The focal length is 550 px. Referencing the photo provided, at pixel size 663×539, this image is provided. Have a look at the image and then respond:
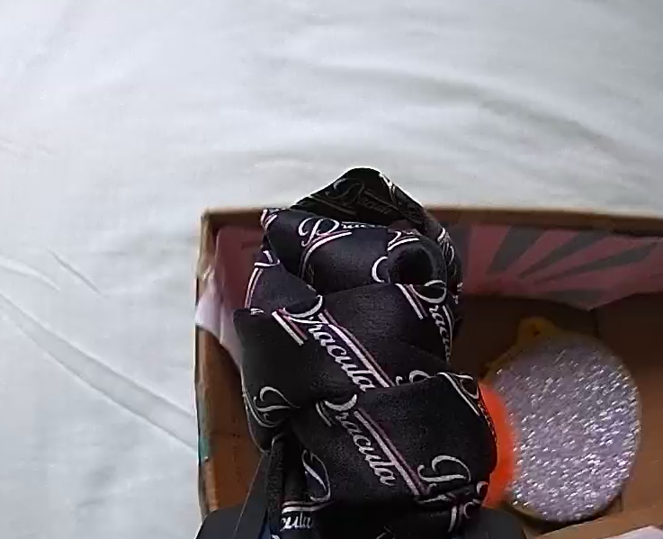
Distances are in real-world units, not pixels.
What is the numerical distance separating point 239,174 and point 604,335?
0.793 feet

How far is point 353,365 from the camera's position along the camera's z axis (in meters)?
0.095

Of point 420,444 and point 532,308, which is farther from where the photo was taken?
point 532,308

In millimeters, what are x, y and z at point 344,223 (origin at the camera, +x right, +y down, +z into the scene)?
(3, -10, 116)

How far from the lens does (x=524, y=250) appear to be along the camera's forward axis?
253 mm

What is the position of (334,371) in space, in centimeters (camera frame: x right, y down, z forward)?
(0.0, 1.8, 9.5)

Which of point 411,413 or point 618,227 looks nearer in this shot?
point 411,413

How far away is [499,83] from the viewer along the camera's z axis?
36.7cm

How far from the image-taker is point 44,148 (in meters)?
0.321

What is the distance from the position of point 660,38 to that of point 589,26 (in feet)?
0.269

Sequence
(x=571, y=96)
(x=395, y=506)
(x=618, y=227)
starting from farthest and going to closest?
1. (x=571, y=96)
2. (x=618, y=227)
3. (x=395, y=506)

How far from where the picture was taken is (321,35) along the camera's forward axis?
367mm

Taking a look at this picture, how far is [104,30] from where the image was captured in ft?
1.169

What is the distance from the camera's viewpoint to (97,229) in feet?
1.005

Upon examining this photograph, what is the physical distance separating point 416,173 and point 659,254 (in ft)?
0.501

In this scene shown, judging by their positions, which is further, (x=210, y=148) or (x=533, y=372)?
(x=210, y=148)

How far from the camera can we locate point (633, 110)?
37.5cm

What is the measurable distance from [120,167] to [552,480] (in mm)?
311

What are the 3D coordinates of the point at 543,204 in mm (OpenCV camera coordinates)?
(137, -44, 340)

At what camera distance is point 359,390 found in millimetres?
93

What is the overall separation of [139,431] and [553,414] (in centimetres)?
22.5

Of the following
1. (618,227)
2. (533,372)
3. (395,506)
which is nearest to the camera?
(395,506)

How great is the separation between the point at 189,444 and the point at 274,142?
184 millimetres
